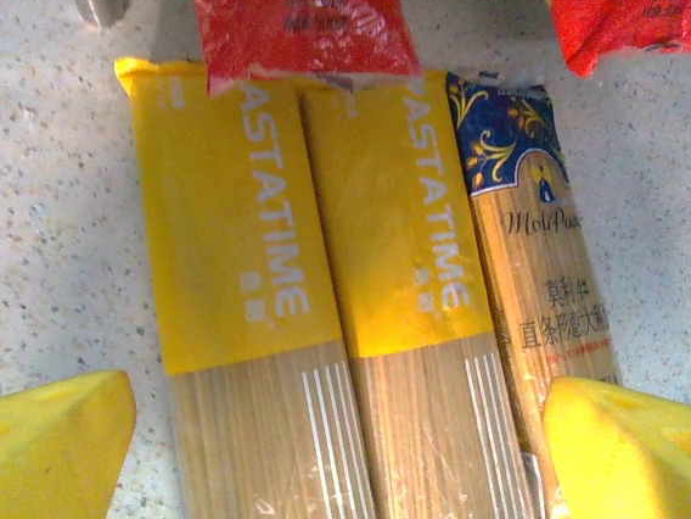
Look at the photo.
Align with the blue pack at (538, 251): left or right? Compared with the jaws, the blue pack at (538, 251) is off to the right.
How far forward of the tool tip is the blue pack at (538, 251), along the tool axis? Depth-wise, along the approach, the blue pack at (538, 251) lies in front of the fingers by 15.2 cm.
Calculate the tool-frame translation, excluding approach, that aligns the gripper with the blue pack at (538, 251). In the gripper's frame, pointing the fingers straight at the blue pack at (538, 251) calls for a shift of 10.6 cm to the right and 5.4 cm down.
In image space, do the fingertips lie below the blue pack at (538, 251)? Yes.
